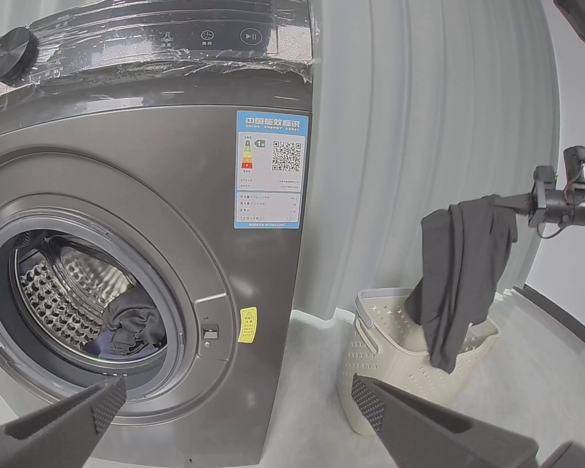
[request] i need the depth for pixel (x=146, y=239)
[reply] 0.220 m
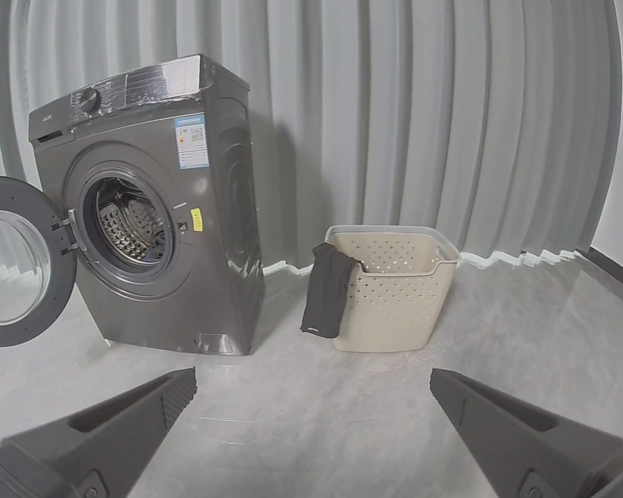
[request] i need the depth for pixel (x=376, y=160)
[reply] 1.069 m
